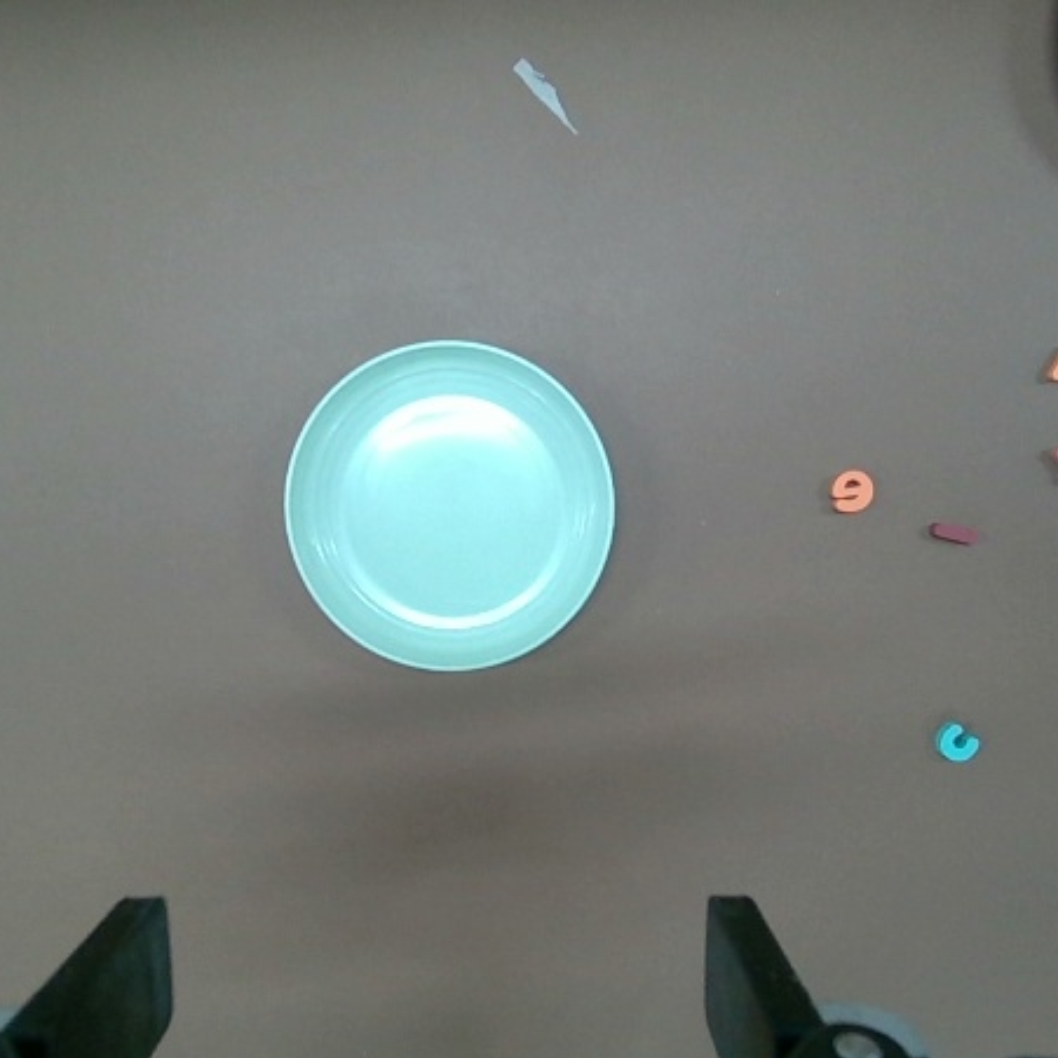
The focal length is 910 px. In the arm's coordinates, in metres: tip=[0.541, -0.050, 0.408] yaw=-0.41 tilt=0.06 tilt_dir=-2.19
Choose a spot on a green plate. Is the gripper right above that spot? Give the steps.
Green plate: at (451, 503)
Going straight down, the gripper lands at: (489, 579)
Offset right in the picture: about -0.022 m
Offset up in the picture: about 0.048 m
Picture right, in the arm's axes = (cos(yaw), sin(yaw)) = (cos(-0.41), sin(-0.41)) = (0.917, -0.399)
Picture up, in the arm's axes = (-sin(yaw), cos(yaw)) = (0.399, 0.917)
Move = offset right * picture right + offset up * picture up = -0.022 * (0.917, -0.399) + 0.048 * (0.399, 0.917) = (-0.001, 0.053) m
Goal = tip + move = (0.541, -0.050) + (-0.001, 0.053) = (0.540, 0.003) m
Distance to move = sqrt((-0.001)^2 + 0.053^2) = 0.053 m
Lined up (within 0.02 m)? 0.053 >= 0.02, so no
